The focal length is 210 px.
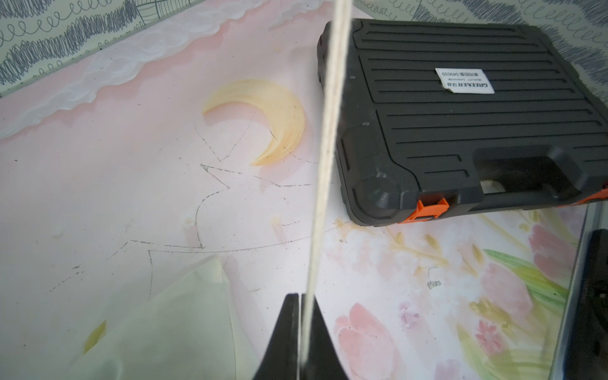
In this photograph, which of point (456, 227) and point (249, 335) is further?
point (456, 227)

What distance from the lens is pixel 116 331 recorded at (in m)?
0.20

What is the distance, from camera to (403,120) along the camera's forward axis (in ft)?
0.79

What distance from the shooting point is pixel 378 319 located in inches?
9.04

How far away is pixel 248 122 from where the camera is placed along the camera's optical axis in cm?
31.4

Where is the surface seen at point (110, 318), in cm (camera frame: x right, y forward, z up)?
(-18.6, 20.8, -12.3)

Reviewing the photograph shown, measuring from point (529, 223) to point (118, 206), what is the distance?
529 millimetres

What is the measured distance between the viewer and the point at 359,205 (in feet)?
0.73

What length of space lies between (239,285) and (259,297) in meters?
0.03

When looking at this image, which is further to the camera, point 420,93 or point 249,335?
point 420,93

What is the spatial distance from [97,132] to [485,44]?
562 millimetres

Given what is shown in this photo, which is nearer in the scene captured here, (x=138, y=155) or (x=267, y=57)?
(x=138, y=155)

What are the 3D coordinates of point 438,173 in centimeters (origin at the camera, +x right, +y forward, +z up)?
(14.0, 21.5, 1.1)

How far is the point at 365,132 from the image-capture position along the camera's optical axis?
0.752 feet

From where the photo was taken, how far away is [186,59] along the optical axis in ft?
1.15

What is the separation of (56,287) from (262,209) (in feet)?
0.71

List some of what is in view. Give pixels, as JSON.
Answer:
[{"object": "taut cord", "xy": [325, 157]}]

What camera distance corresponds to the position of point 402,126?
236 mm
